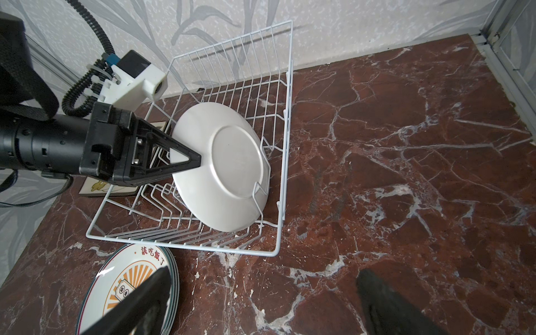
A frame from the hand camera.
1. From the wrist camera view, is the round white plate at (229, 168) on the gripper's left side? Reply YES or NO.
YES
